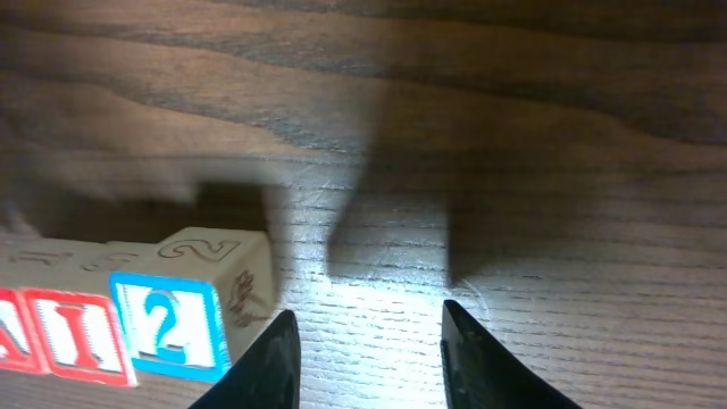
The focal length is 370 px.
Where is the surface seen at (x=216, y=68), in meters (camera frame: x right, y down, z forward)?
(-0.039, -0.036, 0.100)

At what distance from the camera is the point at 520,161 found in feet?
0.30

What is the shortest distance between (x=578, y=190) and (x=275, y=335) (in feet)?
0.26

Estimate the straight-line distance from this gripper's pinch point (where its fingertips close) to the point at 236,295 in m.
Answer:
0.03

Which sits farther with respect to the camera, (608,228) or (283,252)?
(283,252)

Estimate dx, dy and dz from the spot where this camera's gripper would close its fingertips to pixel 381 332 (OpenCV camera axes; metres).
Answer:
(0.007, 0.006, 0.020)

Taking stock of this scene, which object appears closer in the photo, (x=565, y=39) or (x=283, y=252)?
(x=565, y=39)

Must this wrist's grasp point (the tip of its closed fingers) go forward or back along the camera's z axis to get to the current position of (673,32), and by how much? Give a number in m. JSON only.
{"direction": "back", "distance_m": 0.018}

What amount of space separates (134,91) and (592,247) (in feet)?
0.44

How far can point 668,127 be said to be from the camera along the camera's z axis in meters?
0.08

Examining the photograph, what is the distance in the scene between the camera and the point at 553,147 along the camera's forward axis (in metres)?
0.09

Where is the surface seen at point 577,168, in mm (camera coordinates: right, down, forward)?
(53, -8, 89)

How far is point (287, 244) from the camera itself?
0.367 ft

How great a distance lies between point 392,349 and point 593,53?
0.315ft

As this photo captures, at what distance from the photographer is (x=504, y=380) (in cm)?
6.0

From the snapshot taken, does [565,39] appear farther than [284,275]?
No

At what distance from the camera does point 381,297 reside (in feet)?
0.36

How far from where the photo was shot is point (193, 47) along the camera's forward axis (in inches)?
3.90

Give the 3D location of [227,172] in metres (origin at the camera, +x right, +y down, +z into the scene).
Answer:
(-0.039, -0.009, 0.108)

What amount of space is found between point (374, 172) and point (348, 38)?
0.03 metres

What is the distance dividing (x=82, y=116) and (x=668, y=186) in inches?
6.40

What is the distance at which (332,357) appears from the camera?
0.399ft

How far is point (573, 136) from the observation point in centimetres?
8.7

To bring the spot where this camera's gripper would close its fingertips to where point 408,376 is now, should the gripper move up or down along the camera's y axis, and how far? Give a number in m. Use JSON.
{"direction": "down", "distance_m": 0.021}
